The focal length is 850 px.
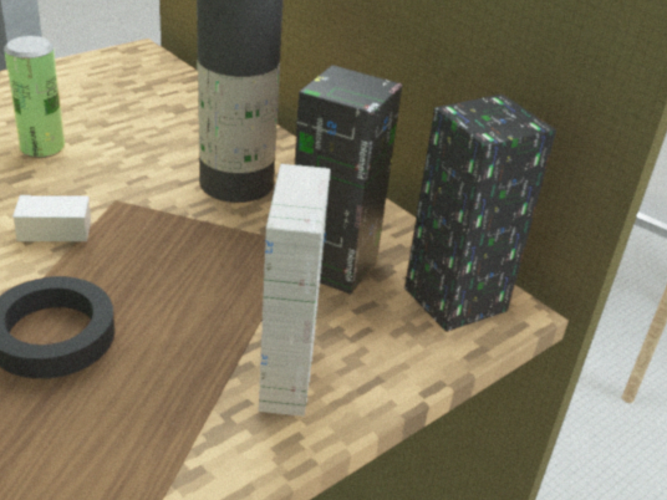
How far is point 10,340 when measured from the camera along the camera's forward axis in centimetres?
71.6

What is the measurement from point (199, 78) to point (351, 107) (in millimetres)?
237

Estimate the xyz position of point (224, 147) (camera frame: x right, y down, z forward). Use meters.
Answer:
(-0.118, -0.111, 0.917)

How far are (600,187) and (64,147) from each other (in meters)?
0.62

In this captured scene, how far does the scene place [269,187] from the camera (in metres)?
0.97

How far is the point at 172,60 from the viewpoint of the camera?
124.9 cm

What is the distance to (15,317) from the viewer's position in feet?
2.50

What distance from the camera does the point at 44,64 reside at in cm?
93.6

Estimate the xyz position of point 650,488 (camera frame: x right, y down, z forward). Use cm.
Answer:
(63.9, 48.1, 172.7)

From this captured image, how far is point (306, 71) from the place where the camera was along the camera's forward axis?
107.4 cm

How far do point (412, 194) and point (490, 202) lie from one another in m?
0.27

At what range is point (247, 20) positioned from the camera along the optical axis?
0.83 m

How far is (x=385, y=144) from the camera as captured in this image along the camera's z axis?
2.567ft

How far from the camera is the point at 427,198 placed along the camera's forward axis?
2.565 feet

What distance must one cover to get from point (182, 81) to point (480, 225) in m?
0.61

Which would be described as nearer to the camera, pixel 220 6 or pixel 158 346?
pixel 158 346

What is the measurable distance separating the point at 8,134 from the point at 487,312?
625 millimetres

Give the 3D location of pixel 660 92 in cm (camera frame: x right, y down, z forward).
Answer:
(27.3, -13.2, 71.4)

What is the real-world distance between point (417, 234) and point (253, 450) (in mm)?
265
